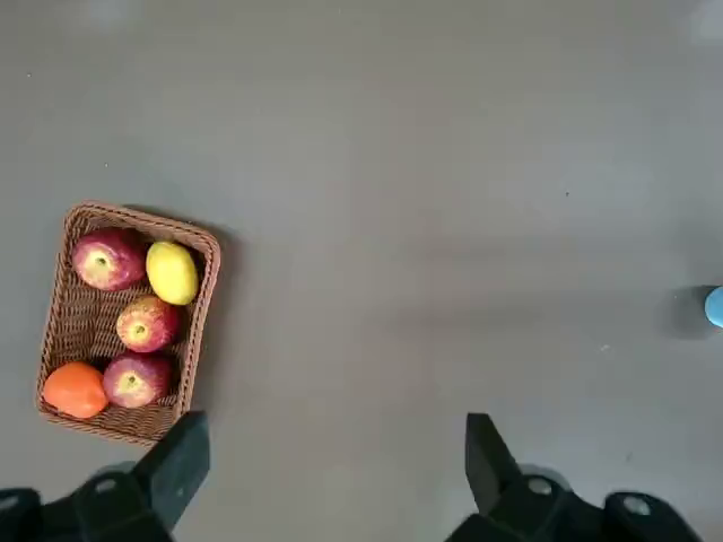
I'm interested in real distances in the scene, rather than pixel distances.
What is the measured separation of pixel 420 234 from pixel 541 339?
0.749 ft

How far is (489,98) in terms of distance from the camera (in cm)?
57.7

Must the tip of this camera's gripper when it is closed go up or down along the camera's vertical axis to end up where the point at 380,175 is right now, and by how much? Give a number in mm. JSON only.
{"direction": "up", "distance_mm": 187}

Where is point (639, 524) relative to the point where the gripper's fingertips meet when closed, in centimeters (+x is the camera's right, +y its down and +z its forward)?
(6.1, -0.3, -7.3)

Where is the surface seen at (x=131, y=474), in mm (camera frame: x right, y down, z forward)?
(-58, 49, 108)

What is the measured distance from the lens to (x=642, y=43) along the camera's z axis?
22.41 inches

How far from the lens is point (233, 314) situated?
611mm

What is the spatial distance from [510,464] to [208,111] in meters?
0.590

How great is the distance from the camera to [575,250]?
60.3cm

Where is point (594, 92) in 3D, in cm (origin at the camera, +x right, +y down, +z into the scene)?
(30.7, -24.6, 57.6)

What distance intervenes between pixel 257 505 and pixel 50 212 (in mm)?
507

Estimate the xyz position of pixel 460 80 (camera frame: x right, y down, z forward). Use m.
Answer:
(0.128, -0.259, 0.574)

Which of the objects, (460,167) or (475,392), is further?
(475,392)

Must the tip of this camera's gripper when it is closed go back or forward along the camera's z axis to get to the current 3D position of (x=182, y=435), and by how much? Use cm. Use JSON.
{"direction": "back", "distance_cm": 3.1}

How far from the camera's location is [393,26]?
0.565 meters

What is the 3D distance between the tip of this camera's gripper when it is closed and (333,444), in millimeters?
519

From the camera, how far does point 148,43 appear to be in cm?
56.4

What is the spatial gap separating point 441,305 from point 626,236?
272mm

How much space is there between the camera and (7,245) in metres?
0.595

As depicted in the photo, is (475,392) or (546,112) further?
(475,392)

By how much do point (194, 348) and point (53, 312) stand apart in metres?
0.185

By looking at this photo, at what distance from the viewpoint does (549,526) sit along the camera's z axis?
3.27 inches

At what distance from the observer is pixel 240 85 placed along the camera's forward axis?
57.2cm

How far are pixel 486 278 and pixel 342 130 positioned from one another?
0.918ft
